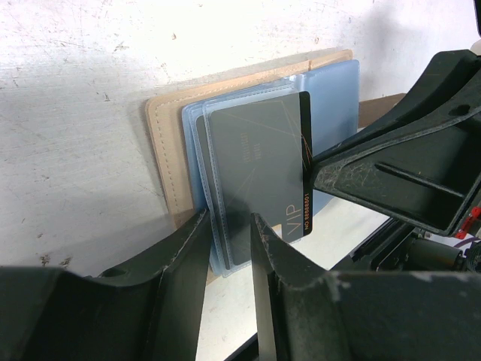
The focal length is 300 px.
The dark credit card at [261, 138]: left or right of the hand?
Right, that's it.
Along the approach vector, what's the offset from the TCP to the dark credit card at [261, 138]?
Around 0.032 m to go.
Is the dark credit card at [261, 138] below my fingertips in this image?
No.
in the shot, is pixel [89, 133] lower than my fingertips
No.
